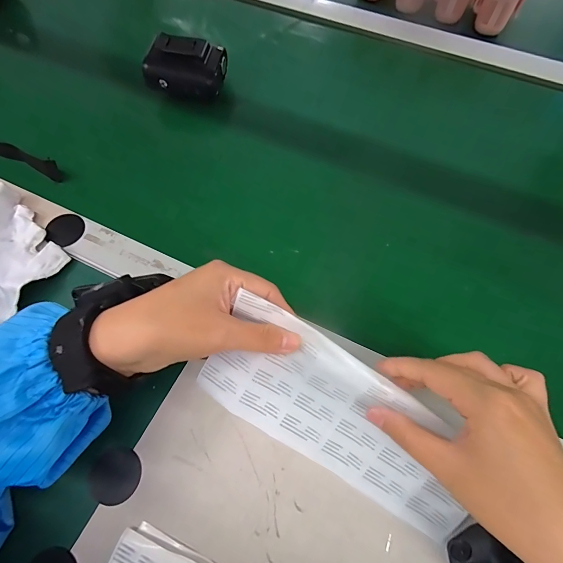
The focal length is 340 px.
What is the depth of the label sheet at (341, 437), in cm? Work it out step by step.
Endpoints: (209, 357), (467, 519)
Actual span ≈ 19.8 cm
Apparent span = √((467 - 209)² + (519 - 357)²) = 305 px
Depth = focal length × actual span / apparent span = 340 × 19.8 / 305 = 22.1 cm
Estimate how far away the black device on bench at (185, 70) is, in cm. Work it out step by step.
Endpoints: (143, 60), (226, 73)
Actual span ≈ 9.8 cm
Apparent span = √((226 - 143)² + (73 - 60)²) = 84 px
Depth = focal length × actual span / apparent span = 340 × 9.8 / 84 = 39.7 cm
